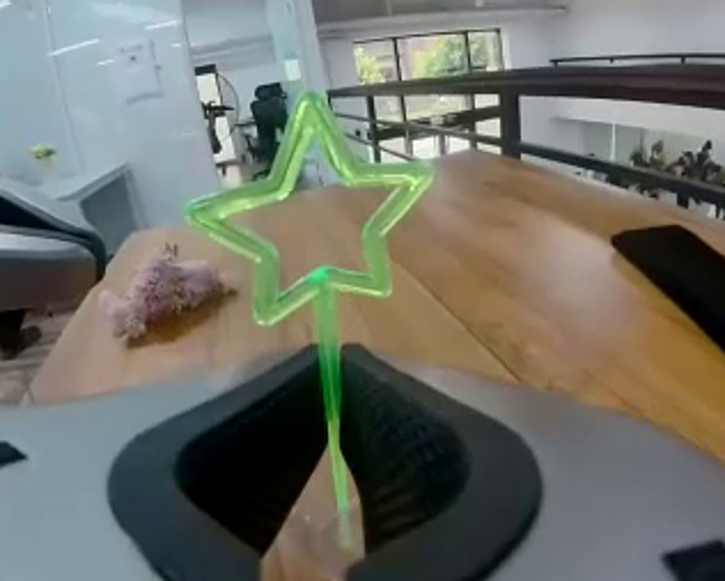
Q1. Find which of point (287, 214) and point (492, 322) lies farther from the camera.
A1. point (287, 214)

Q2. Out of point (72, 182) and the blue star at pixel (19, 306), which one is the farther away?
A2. blue star not visible

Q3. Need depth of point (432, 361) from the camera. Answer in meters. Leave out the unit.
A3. 0.352

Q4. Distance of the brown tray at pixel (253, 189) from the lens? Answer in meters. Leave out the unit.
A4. can't see any brown tray

